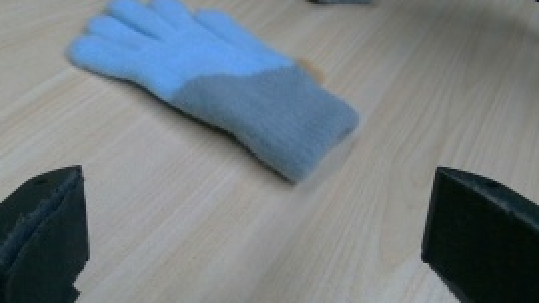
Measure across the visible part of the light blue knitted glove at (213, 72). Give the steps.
Actual span ≈ 13.0 cm
Edges: (104, 14), (337, 139)
Span in the image = √((337 - 104)² + (139 - 14)²) = 264 px
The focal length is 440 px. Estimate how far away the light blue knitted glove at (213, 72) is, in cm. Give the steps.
Depth = focal length · actual span / span in the image = 440 · 13.0 / 264 = 21.7 cm
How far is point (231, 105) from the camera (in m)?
0.183
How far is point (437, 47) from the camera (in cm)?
29.1
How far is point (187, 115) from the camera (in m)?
0.197
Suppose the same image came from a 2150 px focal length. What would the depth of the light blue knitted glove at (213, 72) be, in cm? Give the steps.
Depth = focal length · actual span / span in the image = 2150 · 13.0 / 264 = 105.9 cm
